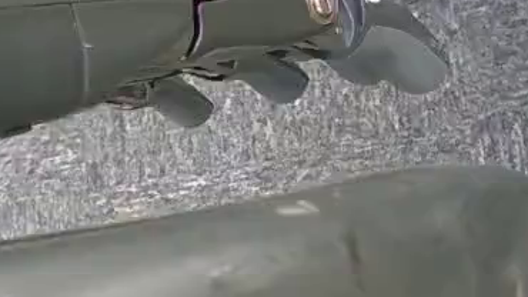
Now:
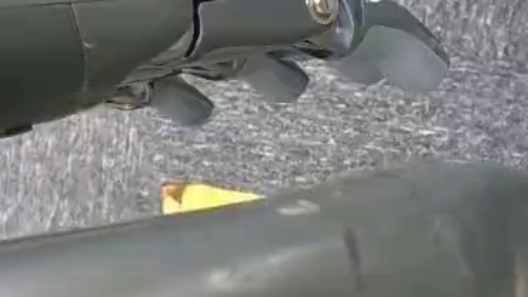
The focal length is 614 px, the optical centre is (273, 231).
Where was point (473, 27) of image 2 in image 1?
[366, 110]
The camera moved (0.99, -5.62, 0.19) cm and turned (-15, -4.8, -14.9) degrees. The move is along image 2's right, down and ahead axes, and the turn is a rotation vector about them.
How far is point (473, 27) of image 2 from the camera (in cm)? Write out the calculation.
Same point in image 1: (366, 110)
Lens distortion: small
Corrected for the turn = (366, 110) rotated by (15, 4.8, 14.9) degrees = (483, -33)
Parallax in y = -33 - 27 = -60 px
Pixels from centre = -33 - 231 = -264 px
Depth = (focal length × move down - pixels from centre × move ahead) / parallax = (614 × (-5.62) - (-264) × 0.19) / (-60) = (-3450.68 - (-50.16)) / (-60) = -3400.52 / (-60) = 56.7 cm
